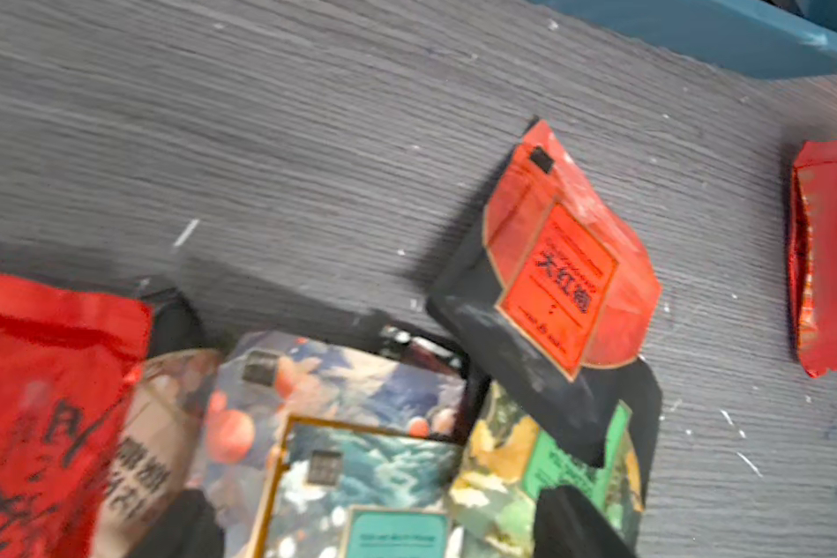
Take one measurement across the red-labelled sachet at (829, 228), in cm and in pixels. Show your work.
Real span ≈ 10.3 cm
Endpoints: (829, 142), (829, 371)
Span in pixels = 371 - 142 = 229 px
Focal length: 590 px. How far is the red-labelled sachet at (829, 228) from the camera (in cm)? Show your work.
Depth = focal length * real span / span in pixels = 590 * 10.3 / 229 = 26.5 cm
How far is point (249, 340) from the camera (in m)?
0.151
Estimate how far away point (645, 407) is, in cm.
22.2
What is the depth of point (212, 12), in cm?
17.1
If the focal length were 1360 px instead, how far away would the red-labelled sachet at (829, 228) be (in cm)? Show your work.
Depth = focal length * real span / span in pixels = 1360 * 10.3 / 229 = 61.2 cm
